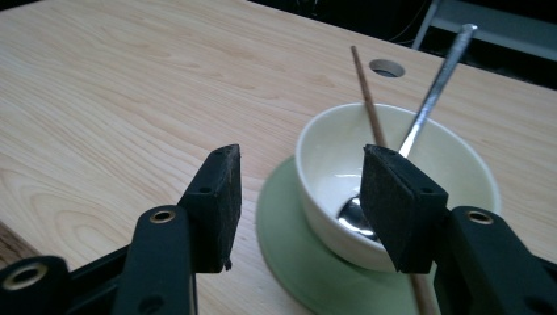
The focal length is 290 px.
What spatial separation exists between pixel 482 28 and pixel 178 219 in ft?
6.081

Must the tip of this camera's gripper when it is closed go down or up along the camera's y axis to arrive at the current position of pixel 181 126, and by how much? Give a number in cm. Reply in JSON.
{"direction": "up", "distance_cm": 3.7}

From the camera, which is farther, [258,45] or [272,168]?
[258,45]

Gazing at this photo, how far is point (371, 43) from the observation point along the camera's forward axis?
44.6 cm

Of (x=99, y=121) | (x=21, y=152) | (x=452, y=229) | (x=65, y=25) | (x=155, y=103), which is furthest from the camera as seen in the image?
(x=65, y=25)

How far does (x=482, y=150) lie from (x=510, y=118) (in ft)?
0.274

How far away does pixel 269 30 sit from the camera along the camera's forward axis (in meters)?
0.452

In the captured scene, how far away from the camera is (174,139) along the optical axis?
0.901ft

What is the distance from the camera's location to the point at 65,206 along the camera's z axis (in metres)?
0.219

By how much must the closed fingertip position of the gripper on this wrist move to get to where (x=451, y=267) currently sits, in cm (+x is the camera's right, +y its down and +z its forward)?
(3.2, 1.9, -4.5)

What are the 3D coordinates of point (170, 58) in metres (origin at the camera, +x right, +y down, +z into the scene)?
(-0.143, -0.131, 0.376)

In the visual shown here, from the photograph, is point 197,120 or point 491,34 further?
point 491,34

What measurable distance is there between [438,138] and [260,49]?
28.7 centimetres

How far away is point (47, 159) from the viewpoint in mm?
248

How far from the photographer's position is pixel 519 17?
1511 mm

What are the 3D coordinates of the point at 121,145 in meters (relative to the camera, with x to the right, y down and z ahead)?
(-0.146, -0.011, 0.266)

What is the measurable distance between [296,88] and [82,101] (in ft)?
0.781

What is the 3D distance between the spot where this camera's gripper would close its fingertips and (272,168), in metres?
0.147

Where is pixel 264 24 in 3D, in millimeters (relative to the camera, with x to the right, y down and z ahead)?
(-22, -219, 468)

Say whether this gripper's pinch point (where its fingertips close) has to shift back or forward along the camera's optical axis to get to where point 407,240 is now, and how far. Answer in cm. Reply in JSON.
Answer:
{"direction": "back", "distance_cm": 3.6}

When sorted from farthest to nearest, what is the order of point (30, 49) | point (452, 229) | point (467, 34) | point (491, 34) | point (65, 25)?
point (491, 34) → point (65, 25) → point (30, 49) → point (467, 34) → point (452, 229)

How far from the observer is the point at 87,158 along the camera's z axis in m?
0.253

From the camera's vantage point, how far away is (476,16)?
1.488 meters

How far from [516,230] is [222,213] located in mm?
264

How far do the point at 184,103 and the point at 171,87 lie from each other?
36mm

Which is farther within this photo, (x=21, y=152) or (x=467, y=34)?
(x=21, y=152)

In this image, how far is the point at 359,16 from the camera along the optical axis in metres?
1.644
